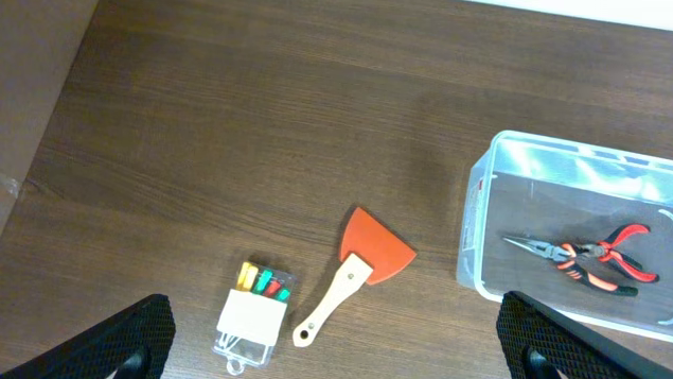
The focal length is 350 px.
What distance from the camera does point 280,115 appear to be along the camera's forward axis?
49.9cm

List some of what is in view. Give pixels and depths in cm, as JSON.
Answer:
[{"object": "pliers", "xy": [597, 252], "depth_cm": 43.5}]

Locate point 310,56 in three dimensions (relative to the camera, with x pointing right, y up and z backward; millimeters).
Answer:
(-40, 201, -522)

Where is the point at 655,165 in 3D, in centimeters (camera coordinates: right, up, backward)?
(34.7, 2.7, -36.9)

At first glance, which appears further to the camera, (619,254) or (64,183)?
(64,183)

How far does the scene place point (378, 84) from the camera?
20.00 inches

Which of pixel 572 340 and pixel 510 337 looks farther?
pixel 510 337

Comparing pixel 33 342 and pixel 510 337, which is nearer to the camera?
pixel 510 337

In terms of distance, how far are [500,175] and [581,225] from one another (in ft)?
0.397

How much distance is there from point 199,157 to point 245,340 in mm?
252

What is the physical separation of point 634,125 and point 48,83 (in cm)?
84.4

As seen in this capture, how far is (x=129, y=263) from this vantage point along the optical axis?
450mm

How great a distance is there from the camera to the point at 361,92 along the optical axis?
1.657 feet

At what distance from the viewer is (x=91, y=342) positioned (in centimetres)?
6.7

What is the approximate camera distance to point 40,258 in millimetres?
454

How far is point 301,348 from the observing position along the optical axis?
16.58 inches

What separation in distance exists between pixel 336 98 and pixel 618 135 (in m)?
0.405

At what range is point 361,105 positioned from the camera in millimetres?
500
